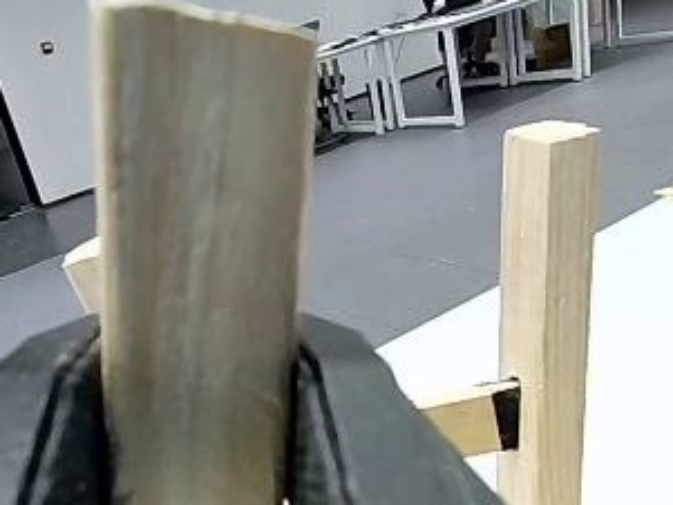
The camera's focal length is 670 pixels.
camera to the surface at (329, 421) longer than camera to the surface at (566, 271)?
No.
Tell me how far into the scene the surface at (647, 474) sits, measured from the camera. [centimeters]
37.3 centimeters.
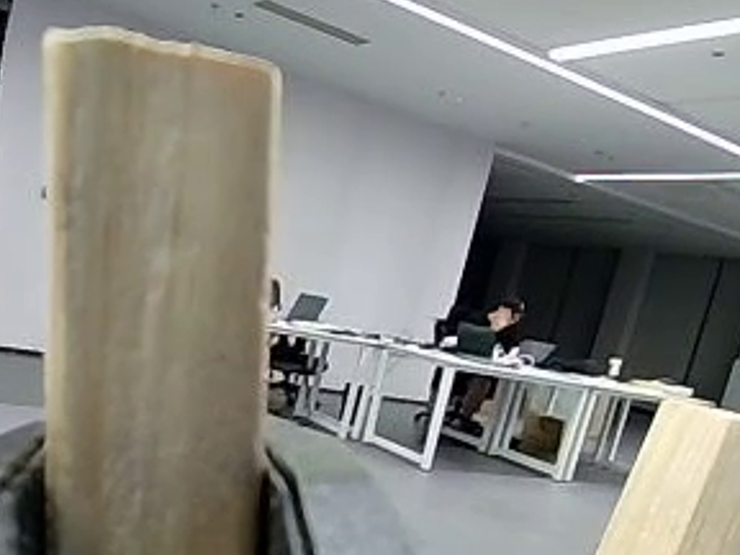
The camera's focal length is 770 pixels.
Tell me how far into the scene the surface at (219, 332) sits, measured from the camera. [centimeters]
7.5 centimeters.
